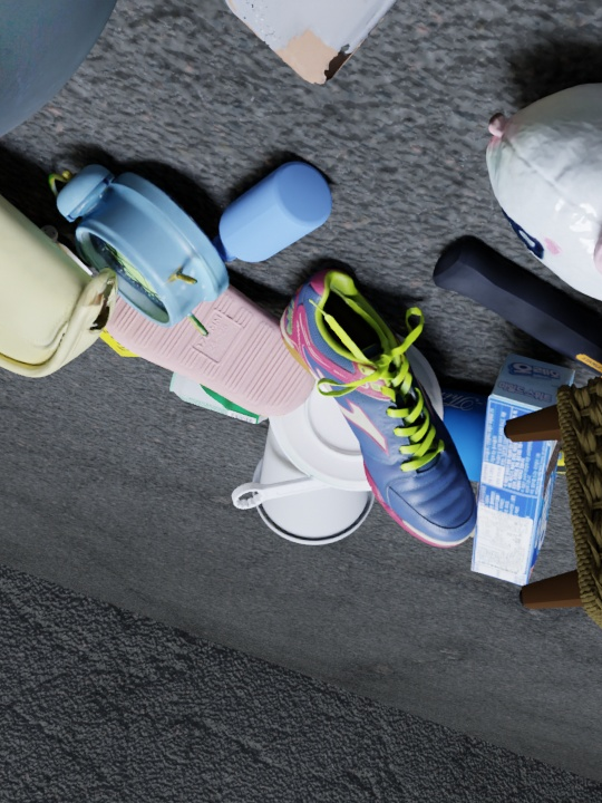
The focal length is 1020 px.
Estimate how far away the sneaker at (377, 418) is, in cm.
80.5
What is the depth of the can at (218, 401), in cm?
102.5
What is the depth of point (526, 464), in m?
0.819
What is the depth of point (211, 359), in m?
0.841
